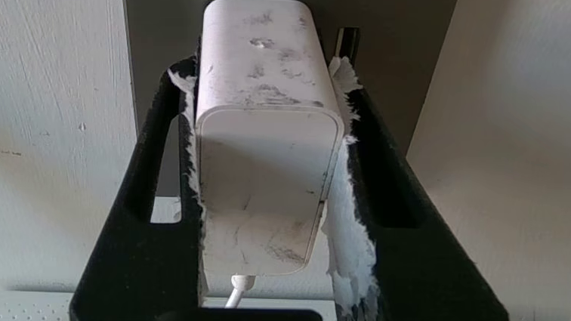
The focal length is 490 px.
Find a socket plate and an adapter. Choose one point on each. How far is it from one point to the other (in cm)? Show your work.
Socket plate: pixel (411, 38), depth ≈ 14.4 cm
Adapter: pixel (263, 144), depth ≈ 10.0 cm
Gap across the image ≈ 5.5 cm
Depth gap = 14.4 - 10.0 = 4.4 cm
Straight-line distance = √(gap across the image² + depth gap²) = √(5.5² + 4.4²) = 7.0 cm
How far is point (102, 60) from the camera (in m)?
0.159
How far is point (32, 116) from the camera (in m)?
0.172
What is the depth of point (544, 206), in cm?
19.4
